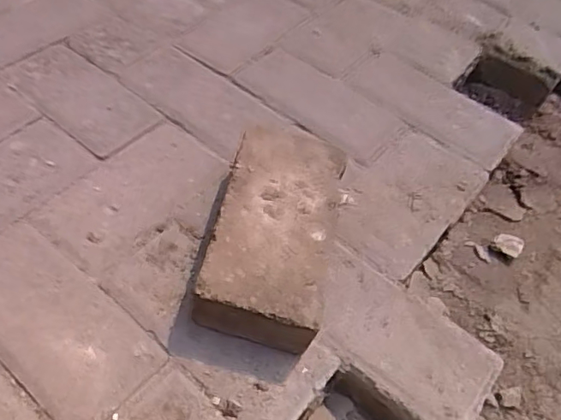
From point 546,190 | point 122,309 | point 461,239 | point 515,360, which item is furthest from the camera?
point 546,190

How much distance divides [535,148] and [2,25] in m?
0.725

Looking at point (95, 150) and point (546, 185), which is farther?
point (546, 185)

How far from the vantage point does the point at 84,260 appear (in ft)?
1.576

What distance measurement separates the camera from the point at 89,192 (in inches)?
20.76

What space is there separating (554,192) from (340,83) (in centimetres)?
29.4

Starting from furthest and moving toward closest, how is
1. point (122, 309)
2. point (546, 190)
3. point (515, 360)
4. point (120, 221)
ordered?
point (546, 190), point (515, 360), point (120, 221), point (122, 309)

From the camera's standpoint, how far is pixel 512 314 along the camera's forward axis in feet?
1.980

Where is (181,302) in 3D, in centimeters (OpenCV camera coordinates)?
(-9.1, 8.5, 47.5)

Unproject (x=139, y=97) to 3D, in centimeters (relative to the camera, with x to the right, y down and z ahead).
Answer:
(-17.3, -13.8, 63.1)

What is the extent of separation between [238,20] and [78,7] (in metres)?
0.228

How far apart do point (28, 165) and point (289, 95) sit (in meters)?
0.322

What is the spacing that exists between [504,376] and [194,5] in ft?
1.977

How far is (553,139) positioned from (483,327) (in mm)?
323

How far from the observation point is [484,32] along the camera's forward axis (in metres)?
0.797

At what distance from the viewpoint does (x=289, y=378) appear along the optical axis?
45.4 cm

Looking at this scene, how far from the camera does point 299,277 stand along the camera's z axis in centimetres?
44.6

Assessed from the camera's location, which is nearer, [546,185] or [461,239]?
[461,239]

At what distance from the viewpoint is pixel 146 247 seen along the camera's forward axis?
0.499 meters

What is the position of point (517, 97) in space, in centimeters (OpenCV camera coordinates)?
(31.5, -15.4, 79.8)

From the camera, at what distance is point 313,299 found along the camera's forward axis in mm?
438

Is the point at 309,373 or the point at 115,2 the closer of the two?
the point at 309,373

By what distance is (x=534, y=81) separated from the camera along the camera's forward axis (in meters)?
0.777
